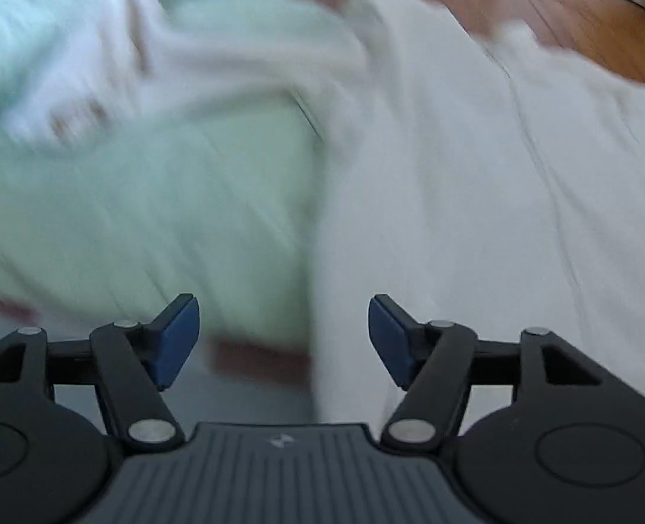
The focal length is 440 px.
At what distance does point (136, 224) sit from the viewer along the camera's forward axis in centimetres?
26.9

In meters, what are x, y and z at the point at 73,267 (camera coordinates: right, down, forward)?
(-0.159, 0.007, 0.253)

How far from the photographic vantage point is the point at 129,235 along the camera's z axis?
0.266m

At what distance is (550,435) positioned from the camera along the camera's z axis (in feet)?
0.201

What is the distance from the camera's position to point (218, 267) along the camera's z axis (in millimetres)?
275

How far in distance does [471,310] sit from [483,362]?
0.720 feet

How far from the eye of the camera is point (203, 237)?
277 millimetres

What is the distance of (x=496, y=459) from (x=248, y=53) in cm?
36.6

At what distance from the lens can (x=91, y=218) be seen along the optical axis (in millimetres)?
262

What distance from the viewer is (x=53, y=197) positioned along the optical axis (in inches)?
10.07

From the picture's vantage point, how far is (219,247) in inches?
10.93

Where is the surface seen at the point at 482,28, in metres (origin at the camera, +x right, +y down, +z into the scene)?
(0.270, -0.370, 0.613)

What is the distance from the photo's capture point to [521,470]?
56 mm

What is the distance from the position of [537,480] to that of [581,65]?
2.103 ft

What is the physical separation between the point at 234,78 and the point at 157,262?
0.560ft

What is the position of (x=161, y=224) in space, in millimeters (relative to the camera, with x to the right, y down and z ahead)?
(-105, -23, 273)
